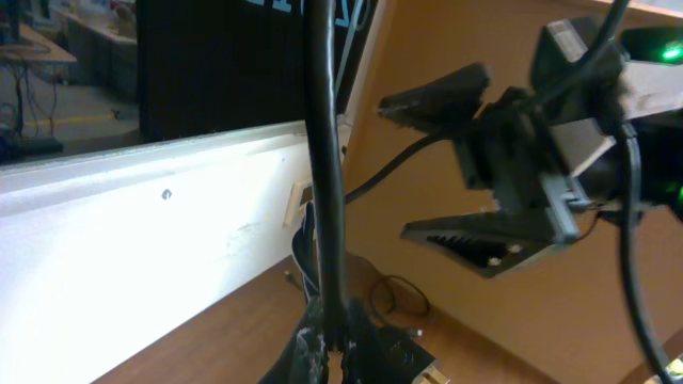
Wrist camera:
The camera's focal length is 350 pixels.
Q: I'd like to know the distance between the surface at (614, 116) and the surface at (45, 273). (in centimeters) Return JSON.
A: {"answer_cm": 58.9}
Q: what depth is the surface at (169, 176) at
(in centimeters) Return JSON.
A: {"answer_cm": 52.3}
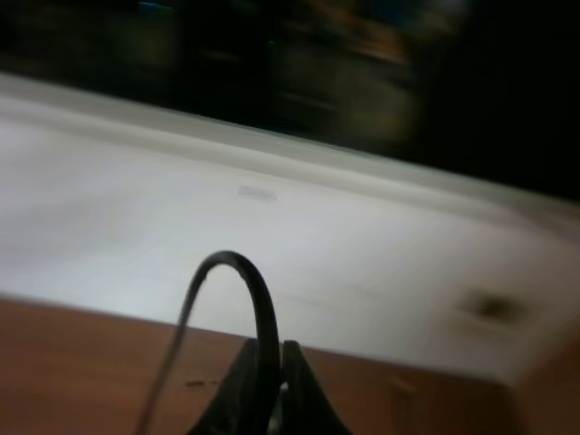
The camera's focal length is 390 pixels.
Q: I'd like to know the distance between the surface at (75, 410) and the surface at (412, 249). (in centimeters) Return JSON.
A: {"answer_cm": 54.4}
Q: what depth is the surface at (425, 410) at
(in centimeters) Return JSON.
A: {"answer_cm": 71.5}
